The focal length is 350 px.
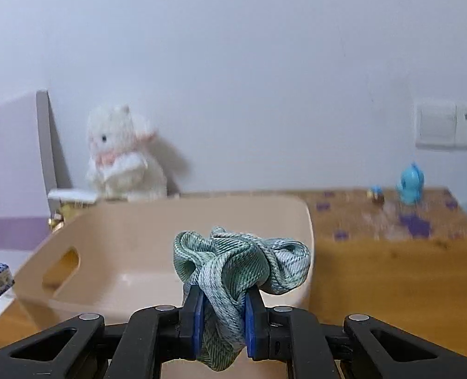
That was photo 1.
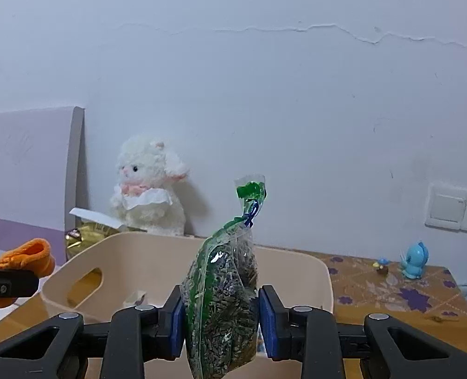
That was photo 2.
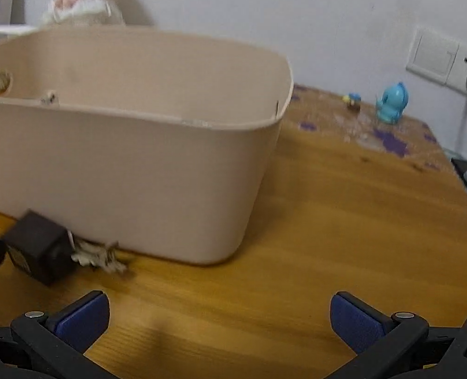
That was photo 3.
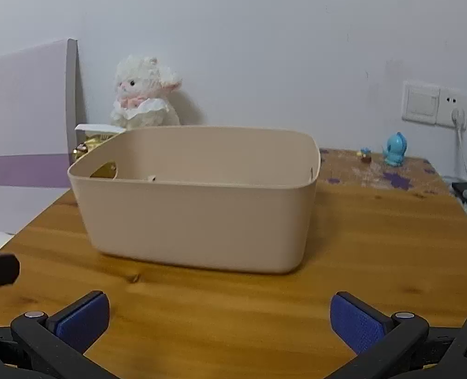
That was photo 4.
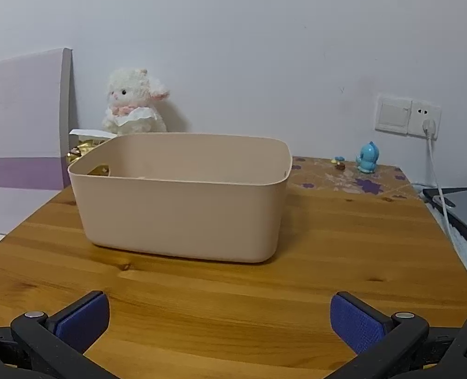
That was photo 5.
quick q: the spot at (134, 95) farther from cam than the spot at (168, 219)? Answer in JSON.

{"estimate": true}

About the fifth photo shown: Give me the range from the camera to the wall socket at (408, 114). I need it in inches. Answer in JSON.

{"estimate_in": 29.4}

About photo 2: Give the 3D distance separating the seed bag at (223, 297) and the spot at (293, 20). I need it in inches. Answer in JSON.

{"estimate_in": 24.5}

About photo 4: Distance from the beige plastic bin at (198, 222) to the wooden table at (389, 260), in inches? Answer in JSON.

{"estimate_in": 9.6}

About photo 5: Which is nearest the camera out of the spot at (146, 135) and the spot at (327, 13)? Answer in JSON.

{"estimate": "spot at (146, 135)"}

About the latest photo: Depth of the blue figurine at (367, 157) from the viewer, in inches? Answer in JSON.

{"estimate_in": 28.8}

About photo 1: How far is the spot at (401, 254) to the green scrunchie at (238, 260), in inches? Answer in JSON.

{"estimate_in": 15.6}

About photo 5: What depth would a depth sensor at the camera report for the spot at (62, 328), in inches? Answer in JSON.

{"estimate_in": 3.5}

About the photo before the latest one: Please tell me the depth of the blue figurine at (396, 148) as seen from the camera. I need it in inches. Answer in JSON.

{"estimate_in": 26.0}

